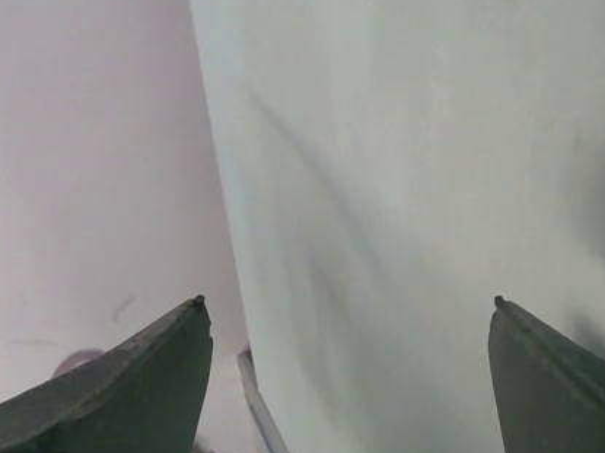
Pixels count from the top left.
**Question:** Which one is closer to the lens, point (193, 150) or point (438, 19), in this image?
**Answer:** point (438, 19)

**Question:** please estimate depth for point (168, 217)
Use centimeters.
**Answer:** 66.3

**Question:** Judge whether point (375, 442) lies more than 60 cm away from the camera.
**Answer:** No.

